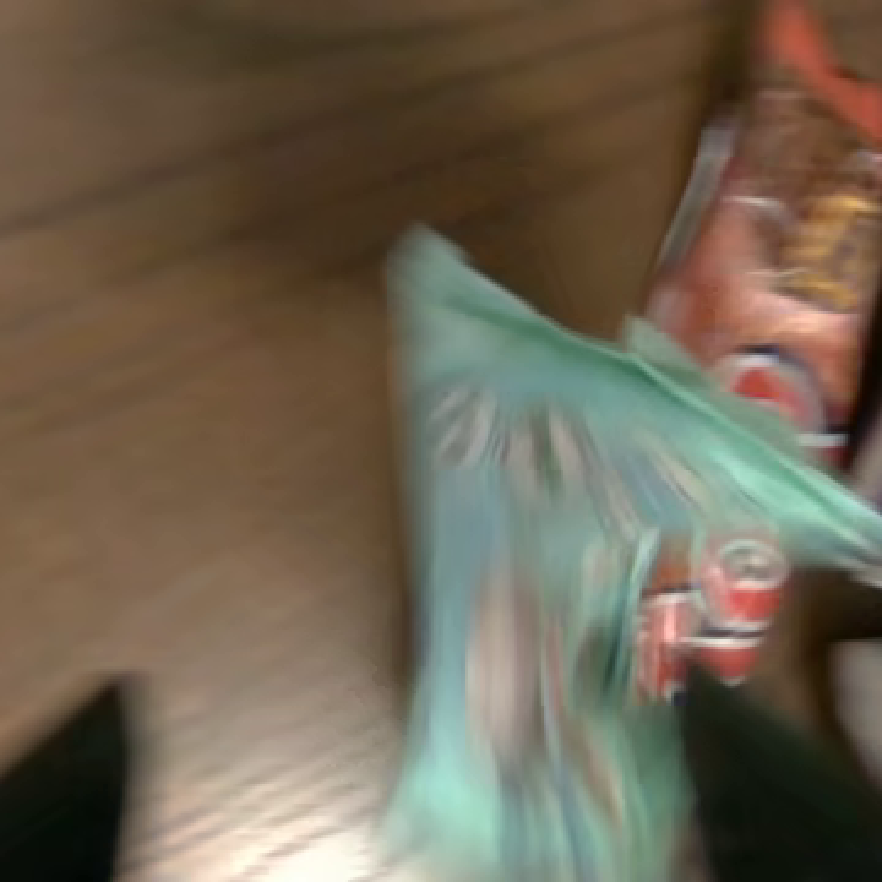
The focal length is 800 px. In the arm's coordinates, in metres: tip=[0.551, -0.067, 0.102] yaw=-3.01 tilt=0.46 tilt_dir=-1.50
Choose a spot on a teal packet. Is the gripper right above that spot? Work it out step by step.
Teal packet: at (530, 393)
Where the gripper would land: (368, 585)
Offset right in the image ≈ 0.039 m
Offset up in the image ≈ 0.049 m
Image right, in the arm's axes = (cos(yaw), sin(yaw)) = (cos(-3.01), sin(-3.01)) = (-0.991, -0.131)
Image up, in the arm's axes = (-sin(yaw), cos(yaw)) = (0.131, -0.991)
Move = offset right · image right + offset up · image up = 0.039 · (-0.991, -0.131) + 0.049 · (0.131, -0.991) = (-0.032, -0.054) m
Goal = tip + move = (0.551, -0.067) + (-0.032, -0.054) = (0.519, -0.121) m
Distance to move = √((-0.032)² + (-0.054)²) = 0.063 m
Lined up (within 0.02 m)? 0.063 ≥ 0.02, so no
